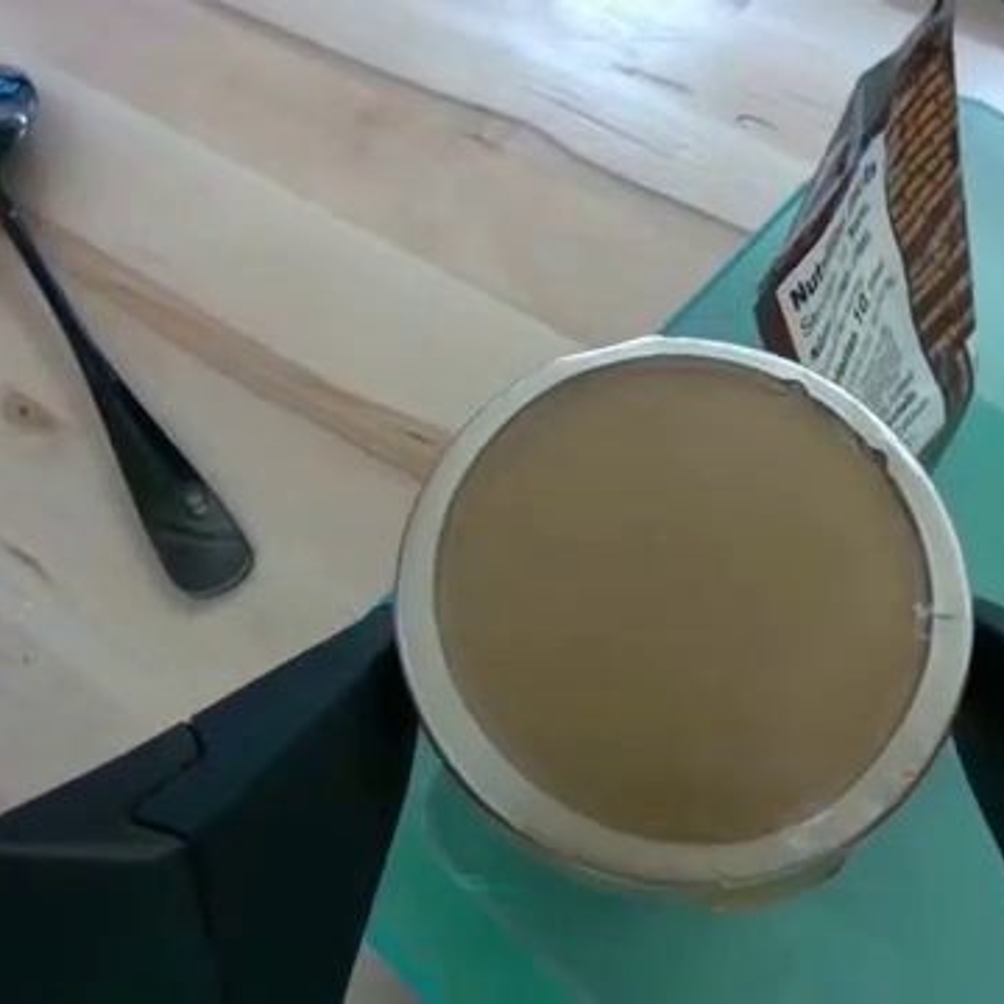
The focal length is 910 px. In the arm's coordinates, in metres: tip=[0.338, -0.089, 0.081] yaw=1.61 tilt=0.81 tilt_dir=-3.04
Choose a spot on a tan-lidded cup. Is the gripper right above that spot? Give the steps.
Tan-lidded cup: at (681, 598)
Going straight down, the gripper lands at: (706, 650)
Offset right in the image: about -0.003 m
Offset up in the image: about -0.001 m
Image right, in the arm's axes = (cos(yaw), sin(yaw)) = (cos(1.61), sin(1.61)) = (-0.039, 0.999)
Image up, in the arm's axes = (-sin(yaw), cos(yaw)) = (-0.999, -0.039)
Move = offset right * image right + offset up * image up = -0.003 * (-0.039, 0.999) + (-0.001) * (-0.999, -0.039) = (0.001, -0.003) m
Goal = tip + move = (0.338, -0.089) + (0.001, -0.003) = (0.339, -0.092) m
Length of the move = sqrt(0.001^2 + (-0.003)^2) = 0.003 m
Lined up (within 0.02 m)? 0.003 < 0.02, so yes
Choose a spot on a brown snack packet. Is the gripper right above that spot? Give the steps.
Brown snack packet: at (865, 302)
Going straight down, the gripper lands at: (706, 650)
Offset right in the image: about 0.026 m
Offset up in the image: about 0.055 m
Image right, in the arm's axes = (cos(yaw), sin(yaw)) = (cos(1.61), sin(1.61)) = (-0.039, 0.999)
Image up, in the arm's axes = (-sin(yaw), cos(yaw)) = (-0.999, -0.039)
Move = offset right * image right + offset up * image up = 0.026 * (-0.039, 0.999) + 0.055 * (-0.999, -0.039) = (-0.056, 0.024) m
Goal = tip + move = (0.338, -0.089) + (-0.056, 0.024) = (0.282, -0.065) m
Length of the move = sqrt((-0.056)^2 + 0.024^2) = 0.061 m
Lined up (within 0.02 m)? 0.061 >= 0.02, so no
